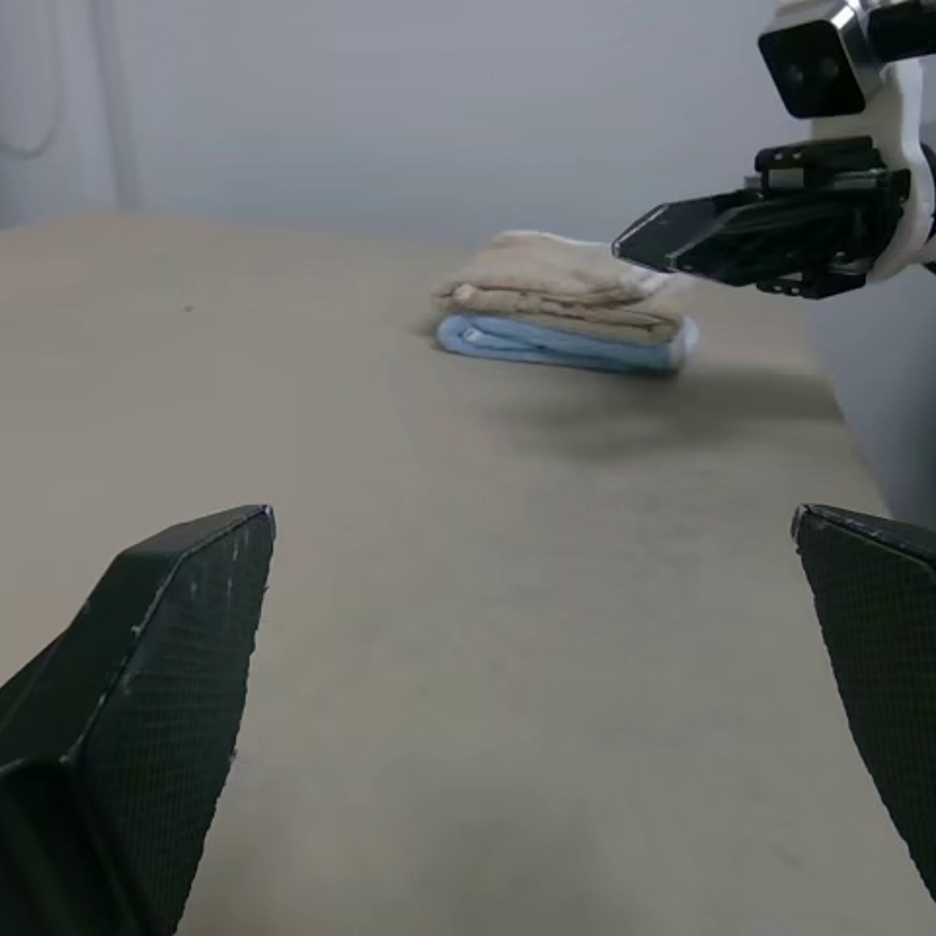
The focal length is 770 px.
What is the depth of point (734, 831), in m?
0.197
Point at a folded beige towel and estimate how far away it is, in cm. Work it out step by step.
Location: (546, 268)
Opposite edges: (463, 267), (686, 305)
Size in pixels = √((686 - 463)² + (305 - 267)²) = 226 px
Real size ≈ 14.8 cm
Distance = focal length × real size / size in pixels = 770 × 14.8 / 226 = 50.4 cm
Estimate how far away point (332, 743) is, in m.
0.218
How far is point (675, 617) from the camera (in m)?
0.275
